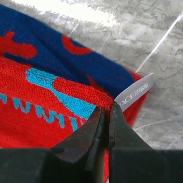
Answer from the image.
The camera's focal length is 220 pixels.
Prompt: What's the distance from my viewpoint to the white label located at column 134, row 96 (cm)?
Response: It's roughly 16.7 cm from the lens.

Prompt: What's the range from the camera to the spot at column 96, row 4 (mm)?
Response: Around 212 mm.

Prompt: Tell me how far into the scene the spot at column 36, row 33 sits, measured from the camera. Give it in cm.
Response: 22.3 cm or so.

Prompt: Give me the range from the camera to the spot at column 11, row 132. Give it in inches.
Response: It's 9.9 in away.

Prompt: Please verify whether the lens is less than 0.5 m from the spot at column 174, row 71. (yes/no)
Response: Yes

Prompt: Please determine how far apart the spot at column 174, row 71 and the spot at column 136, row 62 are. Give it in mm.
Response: I get 37 mm.

